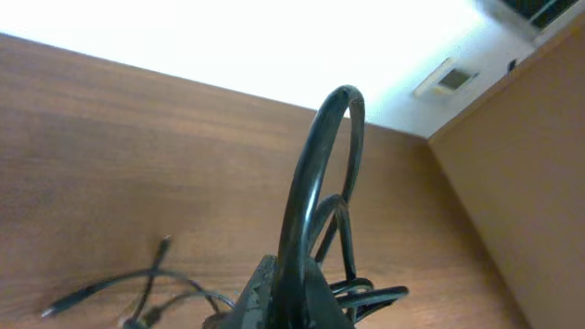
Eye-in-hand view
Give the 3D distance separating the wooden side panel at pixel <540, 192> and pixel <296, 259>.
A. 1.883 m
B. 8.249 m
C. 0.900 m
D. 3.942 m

C

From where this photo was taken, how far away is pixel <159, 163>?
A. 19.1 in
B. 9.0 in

A

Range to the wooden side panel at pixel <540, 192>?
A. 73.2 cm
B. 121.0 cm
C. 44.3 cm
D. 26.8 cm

A

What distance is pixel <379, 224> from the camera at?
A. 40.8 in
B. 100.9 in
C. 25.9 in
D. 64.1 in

C

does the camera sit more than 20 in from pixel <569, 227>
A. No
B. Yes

B

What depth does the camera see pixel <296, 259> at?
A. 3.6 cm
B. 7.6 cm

B

